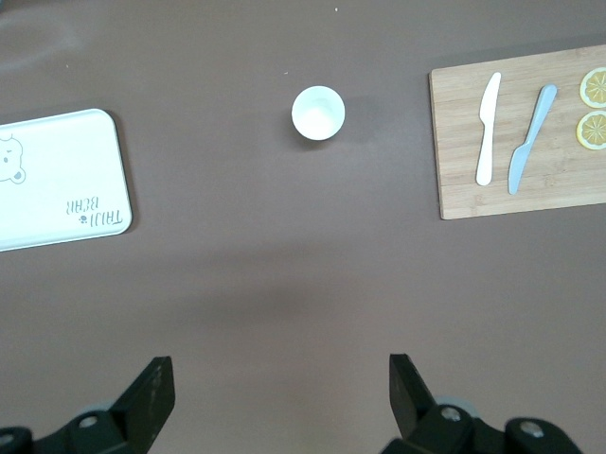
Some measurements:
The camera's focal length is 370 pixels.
Q1. Q: distance between the surface at (125, 385) and the surface at (284, 339)?
A1. That's roughly 321 millimetres.

Q2. is the surface at (191, 123) further away than 1000 millimetres from cam
(Y/N)
A2. N

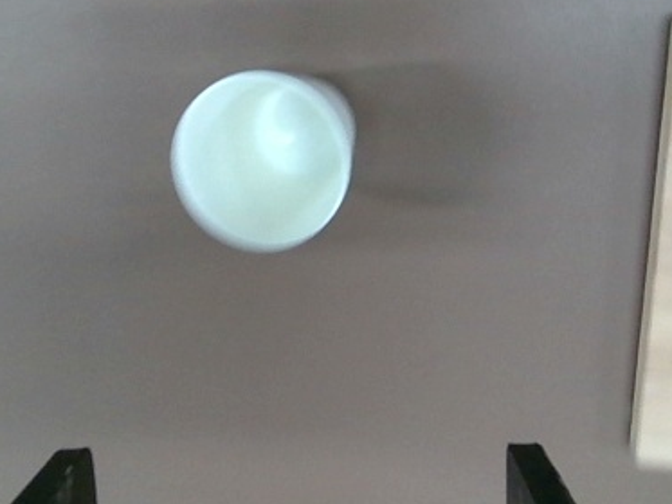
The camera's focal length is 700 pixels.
Q3. Q: distance between the surface at (559, 269) and the surface at (166, 213)?
A3. That's roughly 220 millimetres.

Q4. is the surface at (40, 206) further away than 630 millimetres from cam
(Y/N)
A4. N

